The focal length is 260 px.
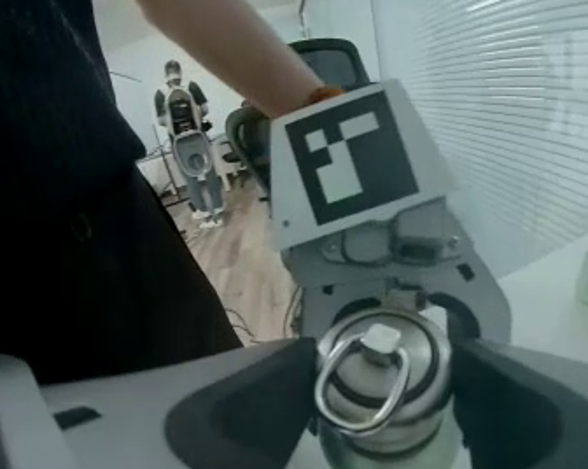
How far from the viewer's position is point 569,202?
1.081ft

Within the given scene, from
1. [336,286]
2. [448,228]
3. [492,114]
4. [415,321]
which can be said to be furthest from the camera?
[492,114]

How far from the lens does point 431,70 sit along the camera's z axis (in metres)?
0.696

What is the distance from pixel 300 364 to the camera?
9.0 cm

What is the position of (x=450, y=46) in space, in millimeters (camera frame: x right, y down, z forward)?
(413, -551, 555)

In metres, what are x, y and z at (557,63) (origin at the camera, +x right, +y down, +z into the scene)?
(0.453, -0.318, 0.260)

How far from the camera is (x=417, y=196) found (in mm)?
107

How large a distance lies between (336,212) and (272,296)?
1.614 m

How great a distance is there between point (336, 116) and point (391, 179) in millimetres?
40

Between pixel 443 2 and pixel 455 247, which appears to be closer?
pixel 455 247

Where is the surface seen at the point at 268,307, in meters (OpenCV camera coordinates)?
(-0.159, 0.426, 1.601)

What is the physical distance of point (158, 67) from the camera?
3.302 m

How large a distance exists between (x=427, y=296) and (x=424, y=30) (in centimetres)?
93.9

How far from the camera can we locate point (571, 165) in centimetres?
30.4

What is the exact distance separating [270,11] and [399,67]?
343.8 centimetres

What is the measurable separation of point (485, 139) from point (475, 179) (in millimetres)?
143

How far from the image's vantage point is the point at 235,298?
178.3cm

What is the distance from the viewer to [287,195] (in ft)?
0.417

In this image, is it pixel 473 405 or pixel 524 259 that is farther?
pixel 524 259

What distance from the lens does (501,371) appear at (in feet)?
0.170

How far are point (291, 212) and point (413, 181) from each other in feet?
0.194

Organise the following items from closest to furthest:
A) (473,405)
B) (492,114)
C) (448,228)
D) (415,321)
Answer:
(473,405) → (415,321) → (448,228) → (492,114)
